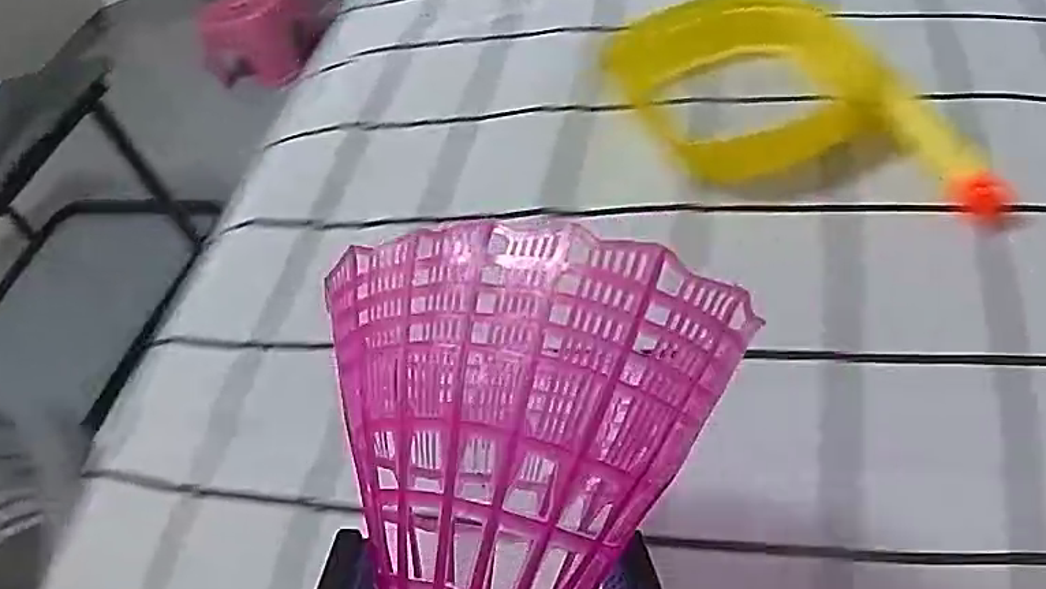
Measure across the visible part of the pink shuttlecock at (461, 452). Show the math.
Real size ~ 4.3 cm
Edge pixels: (338, 381), (625, 547)
Apparent size = sqrt((625 - 338)**2 + (547 - 381)**2) = 332 px
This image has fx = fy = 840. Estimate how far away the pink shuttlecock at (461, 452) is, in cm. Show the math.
Depth = focal length * real size / apparent size = 840 * 4.3 / 332 = 10.9 cm
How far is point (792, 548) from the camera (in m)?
0.15
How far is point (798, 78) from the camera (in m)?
0.23
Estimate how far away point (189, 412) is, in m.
0.23
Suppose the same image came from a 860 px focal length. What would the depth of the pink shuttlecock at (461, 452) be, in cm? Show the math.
Depth = focal length * real size / apparent size = 860 * 4.3 / 332 = 11.1 cm
